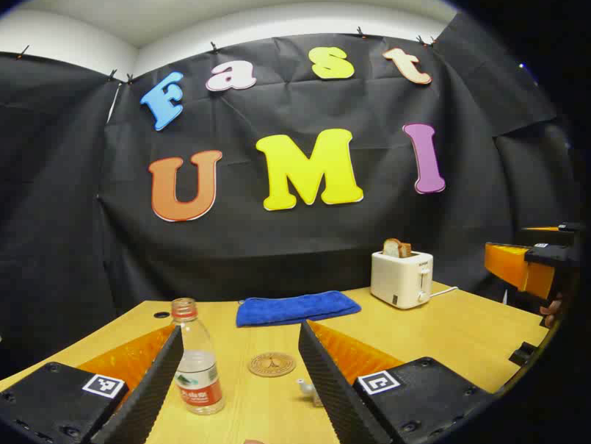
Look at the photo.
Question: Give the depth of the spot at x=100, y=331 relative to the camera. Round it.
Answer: The depth is 0.37 m.

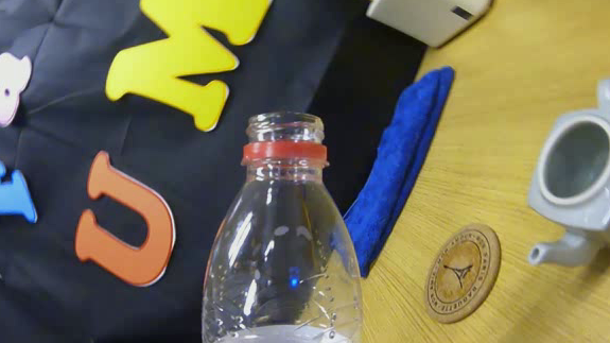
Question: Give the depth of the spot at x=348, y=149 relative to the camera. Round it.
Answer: The depth is 0.62 m.

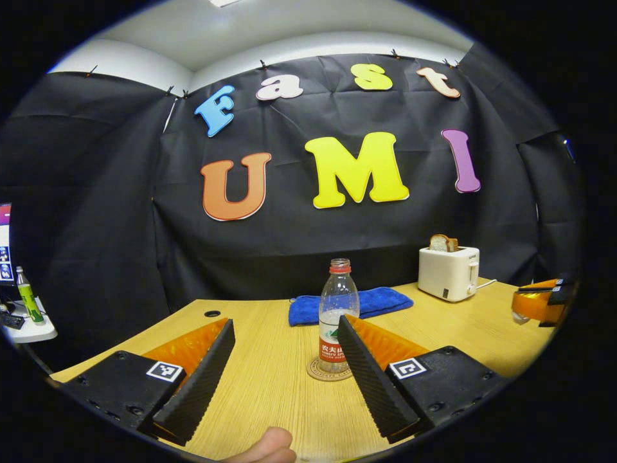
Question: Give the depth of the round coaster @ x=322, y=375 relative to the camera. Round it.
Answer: The depth is 0.24 m.

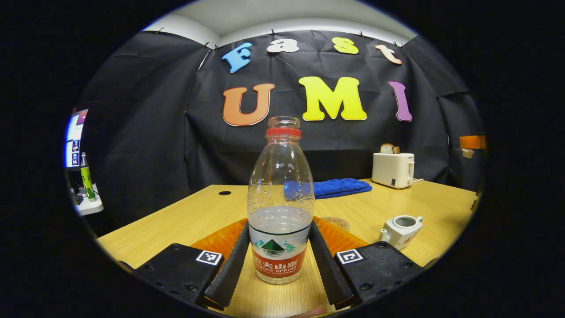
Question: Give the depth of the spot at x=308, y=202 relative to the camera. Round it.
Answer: The depth is 0.10 m.

